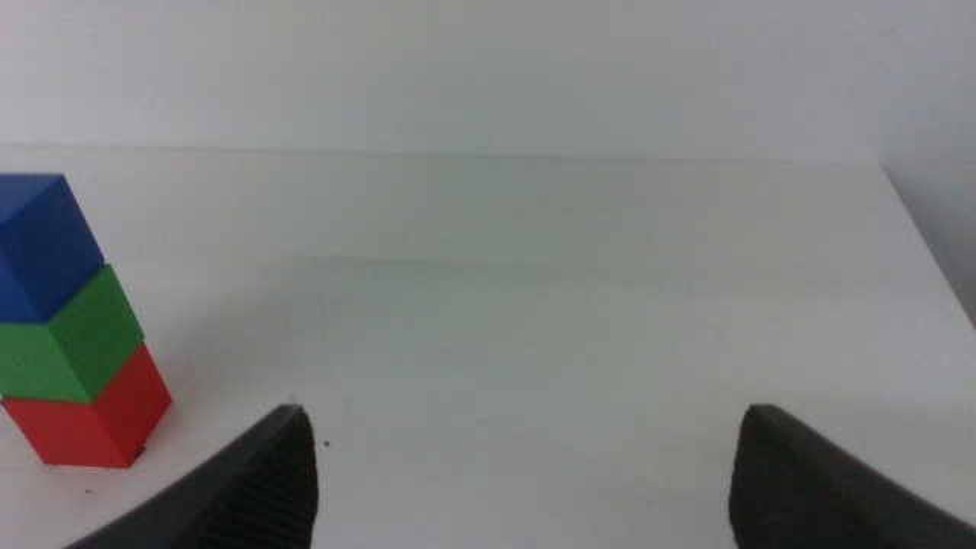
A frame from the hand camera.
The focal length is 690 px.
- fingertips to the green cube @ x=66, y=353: 28.6 cm
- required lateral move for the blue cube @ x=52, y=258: left
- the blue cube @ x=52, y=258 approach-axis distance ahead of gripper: 19.0 cm
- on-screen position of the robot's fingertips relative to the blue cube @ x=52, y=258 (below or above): below
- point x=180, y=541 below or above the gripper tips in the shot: below
